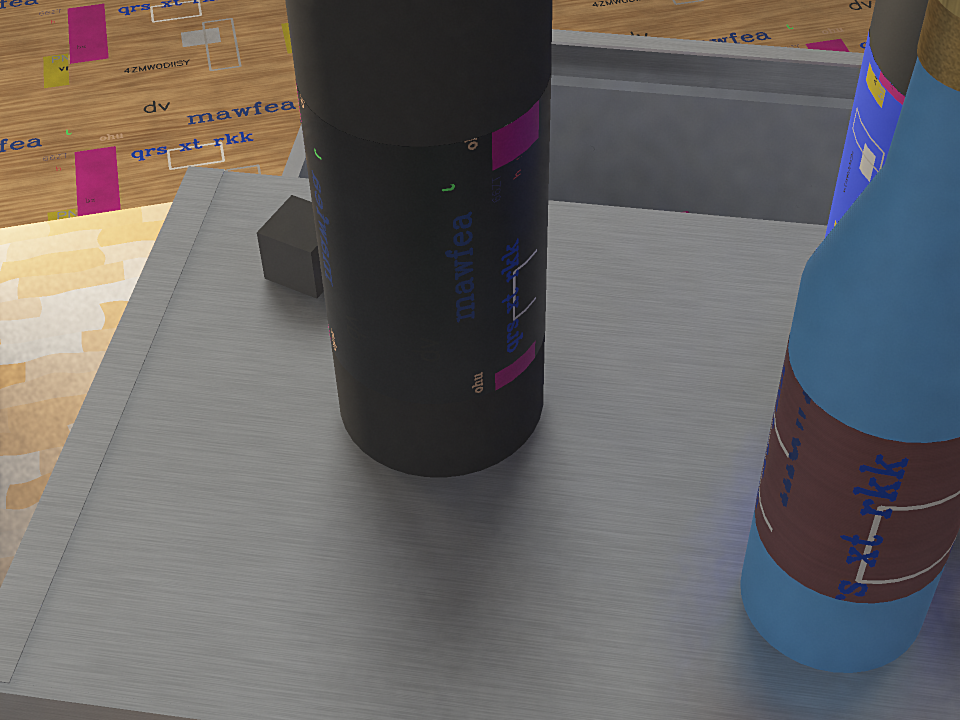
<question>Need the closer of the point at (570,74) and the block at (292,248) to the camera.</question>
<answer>the block at (292,248)</answer>
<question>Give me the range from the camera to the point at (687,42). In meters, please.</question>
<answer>about 0.724 m</answer>
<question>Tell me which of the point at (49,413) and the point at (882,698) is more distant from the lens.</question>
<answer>the point at (49,413)</answer>
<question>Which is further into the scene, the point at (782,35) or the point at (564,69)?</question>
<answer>the point at (782,35)</answer>
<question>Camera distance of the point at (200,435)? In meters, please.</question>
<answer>about 0.535 m</answer>
